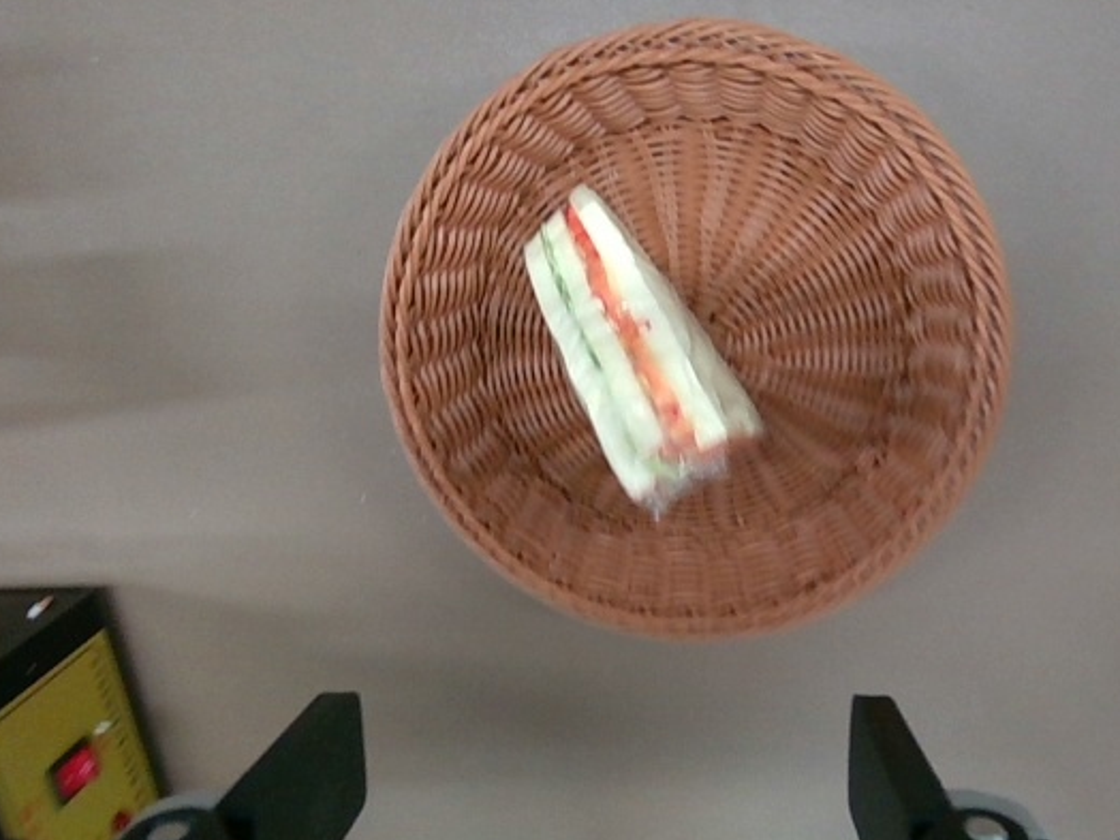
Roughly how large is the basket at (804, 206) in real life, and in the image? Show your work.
Physical span ≈ 28.9 cm
Opposite edges: (381, 328), (1007, 328)
Apparent span = 1007 - 381 = 626 px
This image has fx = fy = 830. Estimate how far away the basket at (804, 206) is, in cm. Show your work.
Depth = focal length · physical span / apparent span = 830 · 28.9 / 626 = 38.3 cm
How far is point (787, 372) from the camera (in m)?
0.429
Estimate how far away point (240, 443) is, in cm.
47.0
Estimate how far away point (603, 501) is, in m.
0.459
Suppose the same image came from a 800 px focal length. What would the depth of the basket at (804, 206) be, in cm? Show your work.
Depth = focal length · physical span / apparent span = 800 · 28.9 / 626 = 36.9 cm
